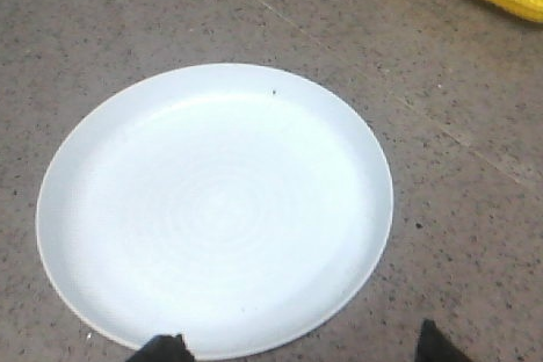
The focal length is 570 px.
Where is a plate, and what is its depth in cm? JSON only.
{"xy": [215, 205], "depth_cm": 31.3}
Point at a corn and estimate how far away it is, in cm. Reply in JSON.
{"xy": [535, 12], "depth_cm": 36.6}
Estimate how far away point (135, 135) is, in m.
0.333
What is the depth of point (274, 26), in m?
0.386
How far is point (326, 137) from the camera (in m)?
0.331
